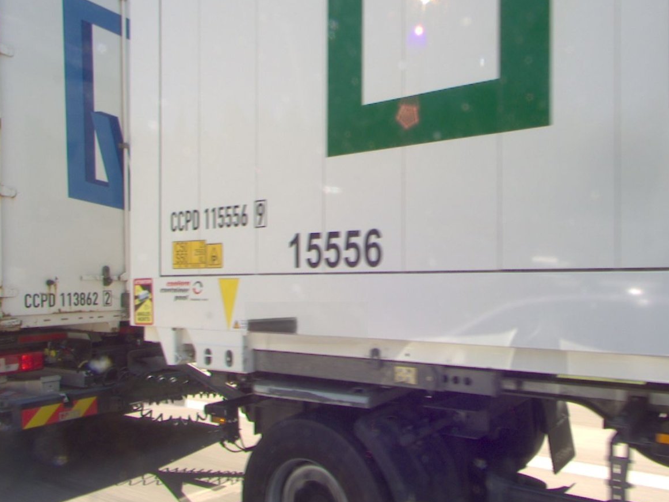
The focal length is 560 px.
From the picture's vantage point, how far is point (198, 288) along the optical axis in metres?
4.82

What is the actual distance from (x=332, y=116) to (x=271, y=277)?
761mm

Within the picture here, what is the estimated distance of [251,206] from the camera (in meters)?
2.78

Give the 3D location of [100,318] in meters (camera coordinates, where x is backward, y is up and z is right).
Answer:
(-4.18, -0.47, -1.66)

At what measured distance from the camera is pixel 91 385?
14.0 feet

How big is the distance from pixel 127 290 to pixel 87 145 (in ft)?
3.33

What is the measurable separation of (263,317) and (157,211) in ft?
7.35

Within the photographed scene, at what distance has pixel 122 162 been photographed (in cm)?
434

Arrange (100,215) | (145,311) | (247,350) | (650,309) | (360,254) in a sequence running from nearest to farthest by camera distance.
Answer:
1. (650,309)
2. (360,254)
3. (247,350)
4. (100,215)
5. (145,311)

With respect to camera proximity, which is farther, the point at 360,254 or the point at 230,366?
the point at 230,366

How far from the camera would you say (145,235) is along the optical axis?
446 centimetres

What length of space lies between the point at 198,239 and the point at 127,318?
0.86 m

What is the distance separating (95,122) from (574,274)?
3.53 m

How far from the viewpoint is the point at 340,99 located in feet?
8.12

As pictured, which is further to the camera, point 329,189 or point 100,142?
point 100,142

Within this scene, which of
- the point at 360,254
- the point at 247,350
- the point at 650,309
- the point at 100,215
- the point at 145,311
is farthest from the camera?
the point at 145,311

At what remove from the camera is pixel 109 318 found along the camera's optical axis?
424 cm

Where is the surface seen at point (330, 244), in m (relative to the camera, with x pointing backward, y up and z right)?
(-2.46, 0.03, -0.01)

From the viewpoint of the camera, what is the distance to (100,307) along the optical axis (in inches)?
163

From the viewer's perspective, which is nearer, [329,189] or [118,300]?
[329,189]

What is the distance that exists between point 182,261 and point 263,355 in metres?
2.24

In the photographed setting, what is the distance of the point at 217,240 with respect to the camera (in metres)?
2.89

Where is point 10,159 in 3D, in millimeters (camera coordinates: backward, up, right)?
(-4087, 592, -2192)
